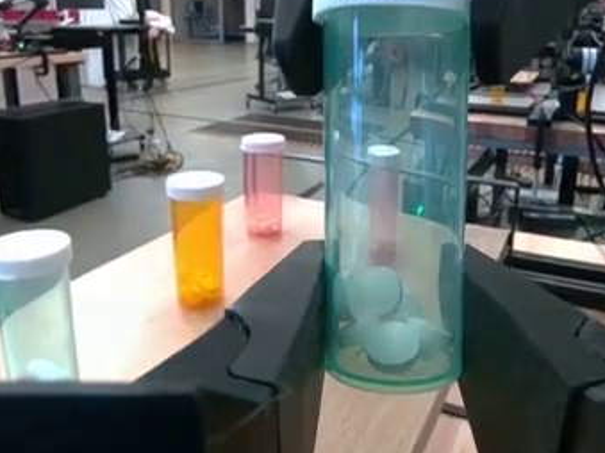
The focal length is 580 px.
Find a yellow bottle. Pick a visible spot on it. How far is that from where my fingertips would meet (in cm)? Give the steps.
Where the fingertips would meet: pixel (396, 271), depth ≈ 11.0 cm
Yellow bottle: pixel (193, 186), depth ≈ 26.1 cm
Ahead = object depth - fingertip depth = 26.1 - 11.0 = 15.1 cm
Right of the fingertips ≈ -7.7 cm
Down from the fingertips ≈ -1.2 cm
Straight-line distance = sqrt(ahead^2 + right^2 + down^2) = sqrt(15.1^2 + (-7.7)^2 + (-1.2)^2) = 17.0 cm
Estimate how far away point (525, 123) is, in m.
1.546
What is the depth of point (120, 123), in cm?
457.7
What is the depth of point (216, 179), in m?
0.269
